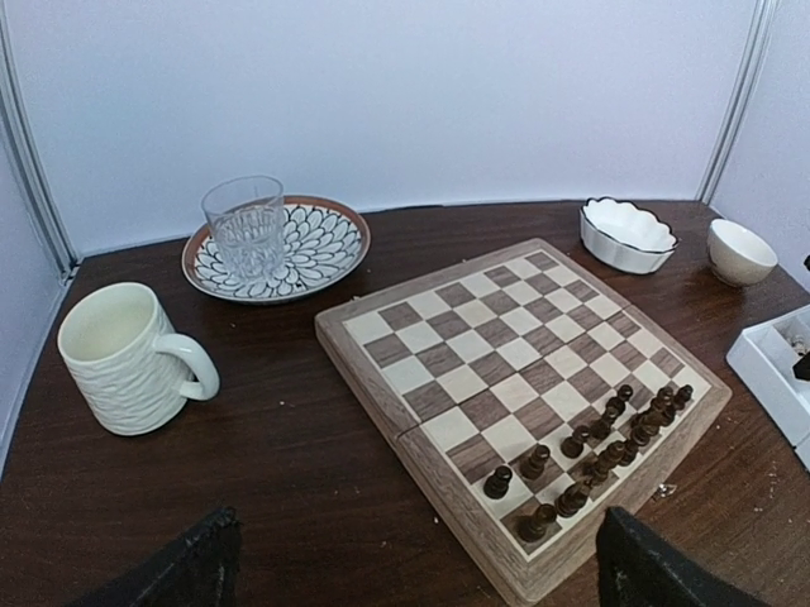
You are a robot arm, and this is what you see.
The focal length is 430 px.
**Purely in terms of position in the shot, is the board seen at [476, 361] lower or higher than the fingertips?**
Higher.

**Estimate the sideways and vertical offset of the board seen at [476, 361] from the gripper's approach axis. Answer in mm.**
45 mm right, 88 mm down.

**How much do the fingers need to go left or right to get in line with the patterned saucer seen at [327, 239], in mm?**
110 mm left.

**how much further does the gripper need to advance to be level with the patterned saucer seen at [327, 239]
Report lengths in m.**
Around 0.416 m.

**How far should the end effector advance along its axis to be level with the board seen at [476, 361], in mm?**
Around 235 mm.

